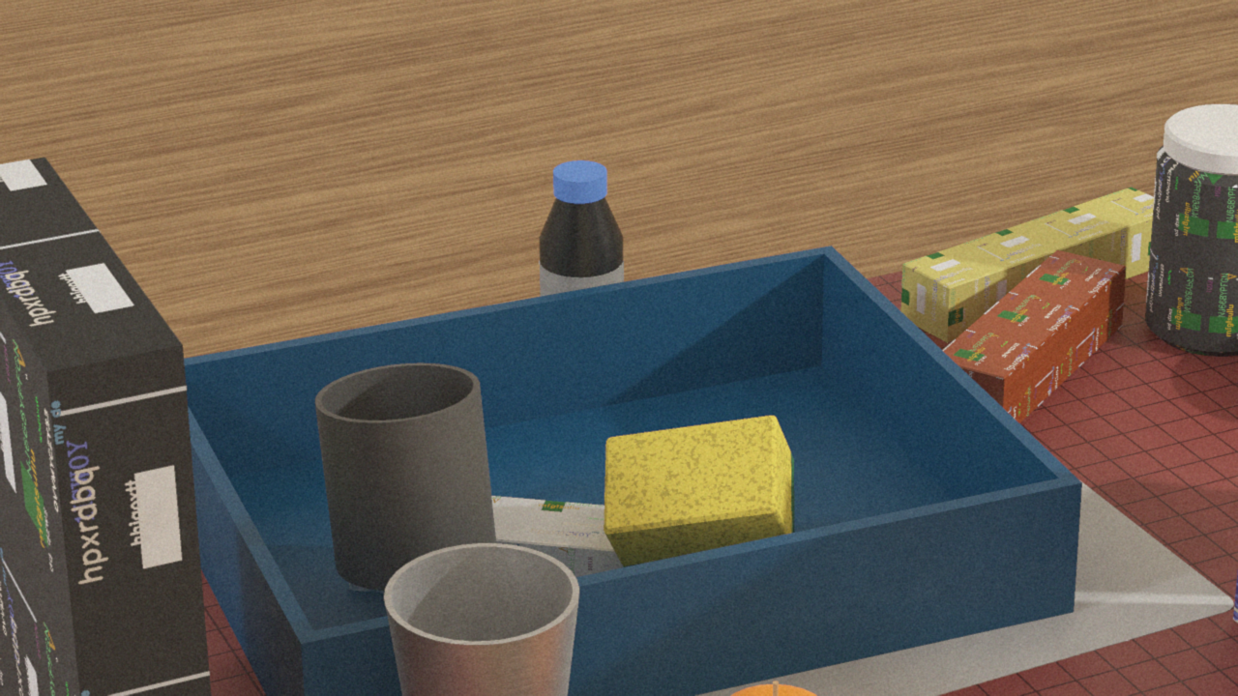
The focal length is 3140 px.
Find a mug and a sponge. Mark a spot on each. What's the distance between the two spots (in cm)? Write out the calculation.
Mug: pixel (403, 467), depth ≈ 149.0 cm
Sponge: pixel (697, 489), depth ≈ 153.2 cm
Offset in the image plane ≈ 14.1 cm
Depth offset = 153.2 - 149.0 = 4.2 cm
Distance = sqrt(offset in the image plane^2 + depth offset^2) = sqrt(14.1^2 + 4.2^2) = 14.7 cm
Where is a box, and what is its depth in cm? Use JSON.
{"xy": [1016, 252], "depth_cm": 188.1}
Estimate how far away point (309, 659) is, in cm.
143.1
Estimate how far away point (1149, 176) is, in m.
4.070
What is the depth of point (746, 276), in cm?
178.0
